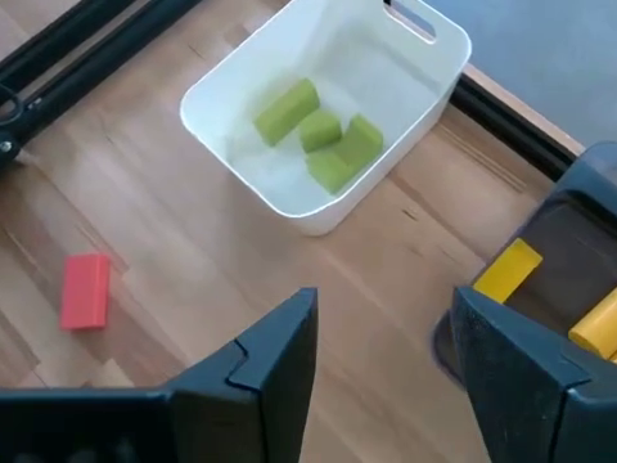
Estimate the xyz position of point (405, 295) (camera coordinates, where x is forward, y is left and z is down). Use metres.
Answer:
(0.333, -0.079, 0.052)

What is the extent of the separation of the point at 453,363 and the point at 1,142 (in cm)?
43.9

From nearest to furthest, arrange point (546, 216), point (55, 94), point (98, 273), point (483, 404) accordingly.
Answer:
point (483, 404), point (546, 216), point (98, 273), point (55, 94)

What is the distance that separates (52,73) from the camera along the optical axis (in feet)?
1.425

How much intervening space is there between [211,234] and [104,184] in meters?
0.117

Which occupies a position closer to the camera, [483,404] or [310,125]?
[483,404]

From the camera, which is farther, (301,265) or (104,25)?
(104,25)

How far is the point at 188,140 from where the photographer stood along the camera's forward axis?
0.403 metres

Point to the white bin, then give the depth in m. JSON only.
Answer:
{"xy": [315, 122], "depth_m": 0.354}

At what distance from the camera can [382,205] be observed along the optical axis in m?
0.357

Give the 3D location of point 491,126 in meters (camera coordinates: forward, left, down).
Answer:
(0.355, -0.163, -0.093)

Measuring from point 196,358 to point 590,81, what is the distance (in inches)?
59.01

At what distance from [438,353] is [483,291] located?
6.0 centimetres

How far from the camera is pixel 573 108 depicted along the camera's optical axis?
49.42 inches

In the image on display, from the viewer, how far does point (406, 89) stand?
381mm

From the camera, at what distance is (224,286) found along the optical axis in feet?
1.175

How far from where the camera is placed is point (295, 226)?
357 millimetres

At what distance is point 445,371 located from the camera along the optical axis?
1.023 feet
